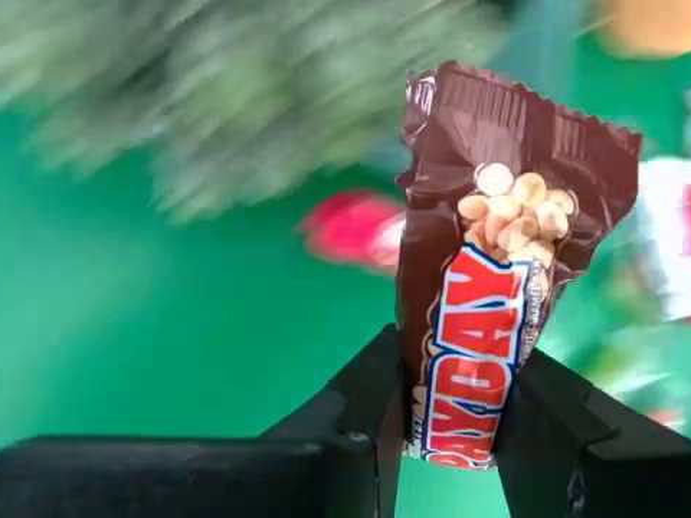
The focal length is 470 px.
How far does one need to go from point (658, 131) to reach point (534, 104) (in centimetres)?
29.7

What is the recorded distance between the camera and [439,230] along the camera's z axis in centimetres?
7.1

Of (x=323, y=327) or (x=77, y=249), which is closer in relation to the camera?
(x=77, y=249)

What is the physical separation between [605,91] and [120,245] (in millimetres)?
286

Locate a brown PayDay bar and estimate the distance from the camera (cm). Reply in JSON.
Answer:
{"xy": [498, 304], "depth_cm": 7.1}

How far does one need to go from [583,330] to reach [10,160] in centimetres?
27.6

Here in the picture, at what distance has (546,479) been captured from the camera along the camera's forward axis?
0.06m

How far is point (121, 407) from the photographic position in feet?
0.57

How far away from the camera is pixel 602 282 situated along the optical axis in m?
0.26

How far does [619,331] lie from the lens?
26.4 cm

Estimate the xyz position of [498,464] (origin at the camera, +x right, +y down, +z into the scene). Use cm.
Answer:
(2.9, 3.9, 8.6)

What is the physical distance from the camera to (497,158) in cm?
6.9

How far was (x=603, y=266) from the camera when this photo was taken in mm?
265

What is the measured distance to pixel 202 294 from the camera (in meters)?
0.19

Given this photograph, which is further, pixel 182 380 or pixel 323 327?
pixel 323 327

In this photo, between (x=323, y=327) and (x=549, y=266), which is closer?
(x=549, y=266)

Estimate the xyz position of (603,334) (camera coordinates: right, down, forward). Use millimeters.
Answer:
(153, 45, 261)

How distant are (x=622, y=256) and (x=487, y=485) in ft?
0.51
